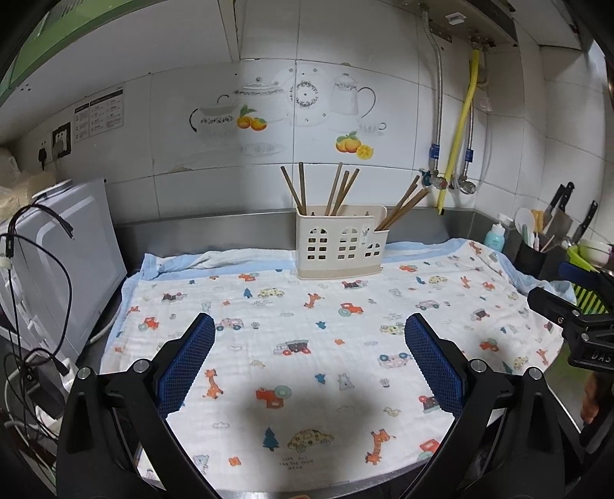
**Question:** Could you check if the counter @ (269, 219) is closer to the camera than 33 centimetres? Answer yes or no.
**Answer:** No.

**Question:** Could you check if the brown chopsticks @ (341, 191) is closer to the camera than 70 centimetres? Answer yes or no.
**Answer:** Yes.

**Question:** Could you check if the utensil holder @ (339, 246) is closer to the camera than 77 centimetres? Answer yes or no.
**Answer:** Yes.

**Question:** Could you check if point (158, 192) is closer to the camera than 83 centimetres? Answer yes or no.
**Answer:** Yes.

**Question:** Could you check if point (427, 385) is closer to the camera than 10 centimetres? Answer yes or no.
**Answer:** No.

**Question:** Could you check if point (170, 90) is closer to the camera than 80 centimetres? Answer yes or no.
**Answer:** Yes.

